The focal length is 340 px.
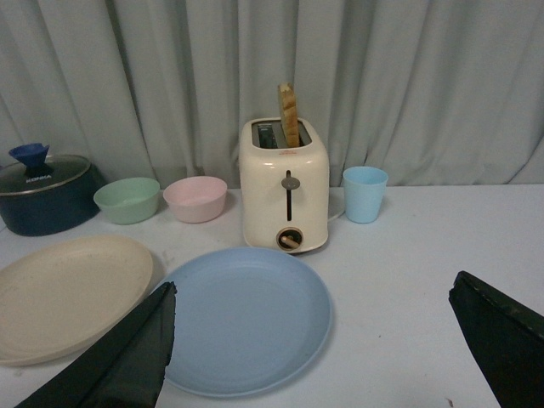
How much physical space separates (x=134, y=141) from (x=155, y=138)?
3.9 cm

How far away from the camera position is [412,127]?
63.7 cm

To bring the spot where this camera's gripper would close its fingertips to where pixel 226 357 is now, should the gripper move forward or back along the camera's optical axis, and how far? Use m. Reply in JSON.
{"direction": "forward", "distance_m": 0.270}

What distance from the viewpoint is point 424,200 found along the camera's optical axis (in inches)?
26.68

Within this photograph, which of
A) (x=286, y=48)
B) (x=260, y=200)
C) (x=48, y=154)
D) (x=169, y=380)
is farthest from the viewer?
(x=48, y=154)

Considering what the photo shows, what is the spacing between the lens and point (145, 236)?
0.587 metres

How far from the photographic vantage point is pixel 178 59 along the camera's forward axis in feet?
1.873

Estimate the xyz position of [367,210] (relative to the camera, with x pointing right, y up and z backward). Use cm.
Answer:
(16.6, -0.4, -59.0)

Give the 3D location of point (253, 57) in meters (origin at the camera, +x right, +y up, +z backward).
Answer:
(-0.031, 0.252, -0.564)

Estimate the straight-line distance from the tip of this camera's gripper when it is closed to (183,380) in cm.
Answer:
29.9

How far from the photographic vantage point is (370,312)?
428 millimetres

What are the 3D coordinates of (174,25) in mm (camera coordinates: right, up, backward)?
(-159, 297, -546)

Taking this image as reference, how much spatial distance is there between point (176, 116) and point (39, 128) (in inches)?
10.63

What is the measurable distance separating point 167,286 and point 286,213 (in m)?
0.388

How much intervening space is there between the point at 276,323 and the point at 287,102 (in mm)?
311

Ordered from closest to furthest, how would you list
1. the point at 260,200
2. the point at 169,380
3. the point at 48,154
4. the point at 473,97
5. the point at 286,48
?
the point at 169,380 < the point at 260,200 < the point at 286,48 < the point at 473,97 < the point at 48,154

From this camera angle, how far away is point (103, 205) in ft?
1.942

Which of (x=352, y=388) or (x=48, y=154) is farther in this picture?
(x=48, y=154)

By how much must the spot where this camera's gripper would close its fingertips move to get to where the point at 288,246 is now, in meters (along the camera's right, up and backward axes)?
(0.016, -0.035, -0.407)

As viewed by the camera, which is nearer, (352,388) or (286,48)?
(352,388)

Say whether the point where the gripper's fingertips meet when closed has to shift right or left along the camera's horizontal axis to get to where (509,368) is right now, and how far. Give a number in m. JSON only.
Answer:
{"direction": "right", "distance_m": 0.047}

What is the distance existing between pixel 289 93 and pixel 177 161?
0.962ft

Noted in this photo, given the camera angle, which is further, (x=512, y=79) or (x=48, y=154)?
(x=48, y=154)

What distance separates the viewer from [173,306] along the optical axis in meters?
0.103

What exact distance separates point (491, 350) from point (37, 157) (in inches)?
27.07

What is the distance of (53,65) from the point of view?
0.575 metres

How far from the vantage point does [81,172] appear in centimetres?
60.5
